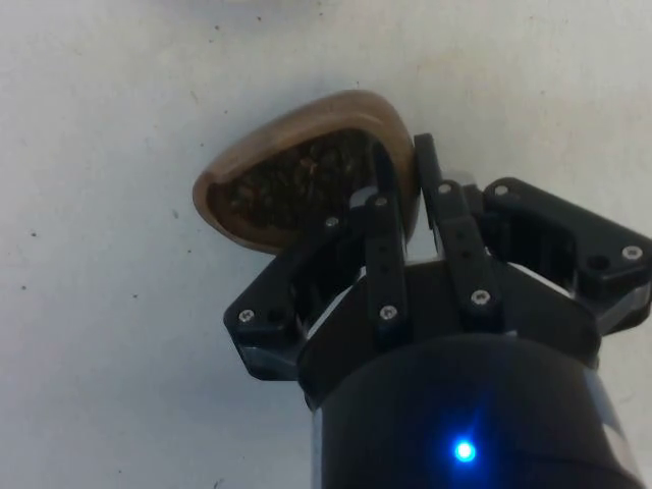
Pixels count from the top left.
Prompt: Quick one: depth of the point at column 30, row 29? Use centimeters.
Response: 29.7 centimeters

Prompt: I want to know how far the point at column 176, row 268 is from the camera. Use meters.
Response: 0.377 meters

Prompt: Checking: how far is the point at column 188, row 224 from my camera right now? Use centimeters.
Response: 35.6 centimeters

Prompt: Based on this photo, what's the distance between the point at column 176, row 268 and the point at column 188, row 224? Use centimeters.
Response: 3.5 centimeters

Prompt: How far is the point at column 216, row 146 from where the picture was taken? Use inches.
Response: 12.8 inches

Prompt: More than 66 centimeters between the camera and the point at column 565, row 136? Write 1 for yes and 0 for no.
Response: 0

